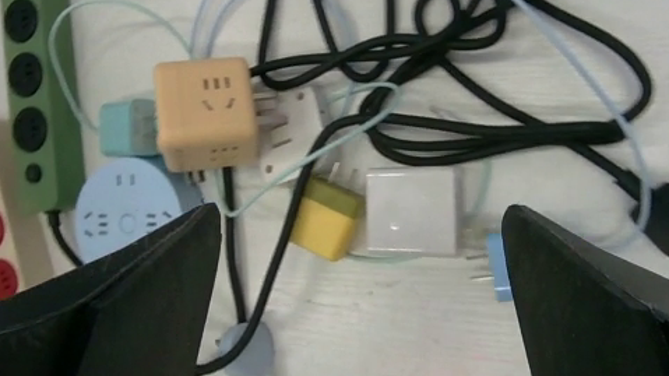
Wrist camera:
> With y measured downward from the top of the image, whose center has the lower y number, the white plug at 288,119 or the round pale blue socket at 125,207?
(A) the round pale blue socket (B) the white plug
B
> Would swinging the camera right bring the tan cube socket at 204,113 closer to the middle of the image?
(A) yes (B) no
B
> False or true: from the camera, it is false that the round pale blue socket at 125,207 is right of the white plug at 288,119?
(A) true (B) false
A
> Would the round pale blue socket at 125,207 get closer to the centre if the camera's view shifted left?
(A) no (B) yes
B
> If the yellow block at 326,222 were stacked directly on top of the tan cube socket at 204,113, which way would the yellow block at 326,222 have to shift sideways in the image: left or right?
(A) right (B) left
B
> Which way would a fan aimed from the white plug at 288,119 at the white adapter at 414,211 push the air, left or right as seen by the camera?
(A) left (B) right
B
